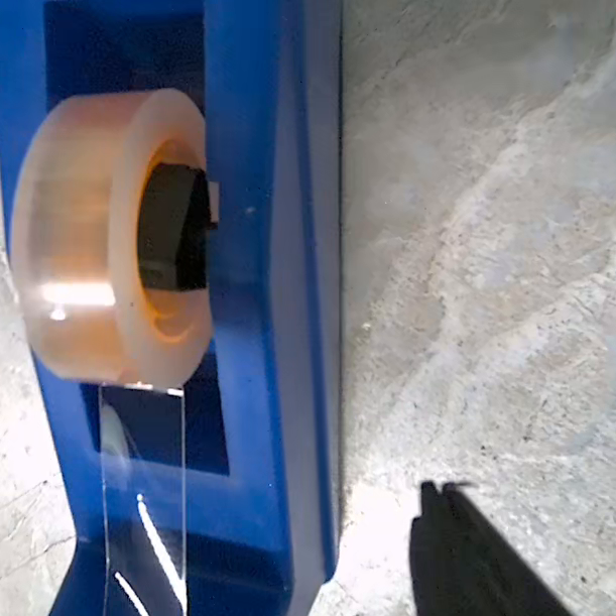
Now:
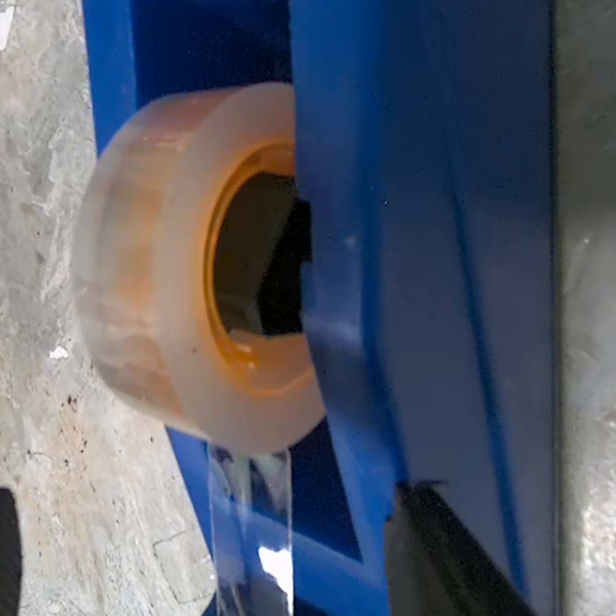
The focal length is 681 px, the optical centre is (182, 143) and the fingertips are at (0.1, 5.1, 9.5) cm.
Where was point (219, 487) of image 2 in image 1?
[91, 442]
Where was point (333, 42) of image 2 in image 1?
[241, 62]
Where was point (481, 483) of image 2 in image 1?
[306, 399]
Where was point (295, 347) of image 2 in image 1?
[198, 299]
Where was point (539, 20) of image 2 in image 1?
[336, 47]
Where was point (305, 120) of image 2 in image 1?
[214, 121]
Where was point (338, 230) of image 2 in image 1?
[240, 203]
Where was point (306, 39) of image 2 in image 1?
[217, 58]
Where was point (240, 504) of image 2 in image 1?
[114, 454]
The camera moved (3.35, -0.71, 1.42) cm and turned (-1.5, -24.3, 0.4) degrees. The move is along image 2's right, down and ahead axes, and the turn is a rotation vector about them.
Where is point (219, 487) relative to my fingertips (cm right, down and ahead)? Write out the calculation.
Match in image 1: (91, 442)
Lens distortion: small
Without the rotation = (91, 442) rotated by (1.5, 24.3, -0.4) degrees = (388, 430)
Disparity in x = 388 - 219 = 169 px
Pixels from centre = 388 - 182 = 206 px
Depth = (focal length * move right - pixels from centre * move ahead) / disparity = (681 * 3.35 - 206 * 1.42) / 169 = (2281.35 - 292.52) / 169 = 1988.83 / 169 = 11.8 cm
Right of the camera ~ 0.6 cm
Down from the camera ~ 5.6 cm
Offset = (right, down, depth) - fingertips = (0.6, 5.6, 11.8) - (0.1, 5.1, 9.5) = (0.5, 0.5, 2.3) cm
Is that point where the fingertips would close? no
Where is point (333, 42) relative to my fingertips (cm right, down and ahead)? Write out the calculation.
Match in image 1: (241, 62)
Lens distortion: small
Without the rotation = (241, 62) rotated by (1.5, 24.3, -0.4) degrees = (564, 29)
Disparity in x = 564 - 333 = 231 px
Pixels from centre = 564 - 182 = 382 px
Depth = (focal length * move right - pixels from centre * move ahead) / disparity = (681 * 3.35 - 382 * 1.42) / 231 = (2281.35 - 542.44) / 231 = 1738.91 / 231 = 7.5 cm
Right of the camera = (x - centre x) * depth / focal length = (333 - 182) * 7.5 / 681 = 1.7 cm
Down from the camera = (y - centre y) * depth / focal length = (42 - 143) * 7.5 / 681 = -1.1 cm
Offset = (right, down, depth) - fingertips = (1.7, -1.1, 7.5) - (0.1, 5.1, 9.5) = (1.6, -6.2, -2.0) cm
Is that point where the fingertips would close? no
